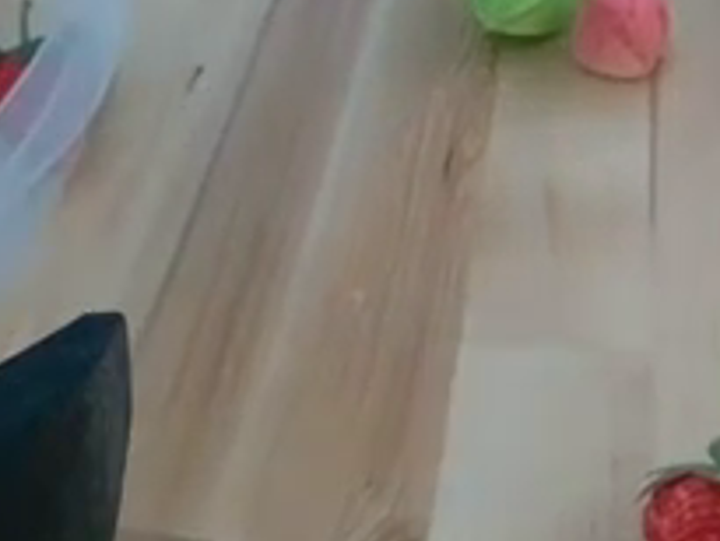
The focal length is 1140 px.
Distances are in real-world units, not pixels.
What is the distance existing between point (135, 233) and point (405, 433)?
0.322ft

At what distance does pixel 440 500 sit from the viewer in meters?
0.243

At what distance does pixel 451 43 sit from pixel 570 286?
0.349 feet

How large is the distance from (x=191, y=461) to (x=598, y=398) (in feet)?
0.298

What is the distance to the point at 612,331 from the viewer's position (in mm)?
270

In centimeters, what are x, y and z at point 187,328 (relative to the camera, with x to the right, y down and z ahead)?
(-4.3, 1.4, 28.0)

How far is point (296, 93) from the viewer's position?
0.342 meters

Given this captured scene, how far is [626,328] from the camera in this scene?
10.62 inches

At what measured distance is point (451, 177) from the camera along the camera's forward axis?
1.018ft

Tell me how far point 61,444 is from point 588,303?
0.670ft

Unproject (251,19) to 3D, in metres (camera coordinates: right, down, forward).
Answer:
(-0.037, -0.084, 0.372)

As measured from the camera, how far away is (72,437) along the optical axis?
89 mm

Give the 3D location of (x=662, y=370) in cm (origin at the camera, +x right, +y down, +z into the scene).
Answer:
(6.7, 2.2, 26.1)

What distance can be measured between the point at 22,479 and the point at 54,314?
8.47 inches

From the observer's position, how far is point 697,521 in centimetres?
20.5

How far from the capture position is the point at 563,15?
13.29 inches

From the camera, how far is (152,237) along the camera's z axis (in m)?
0.304
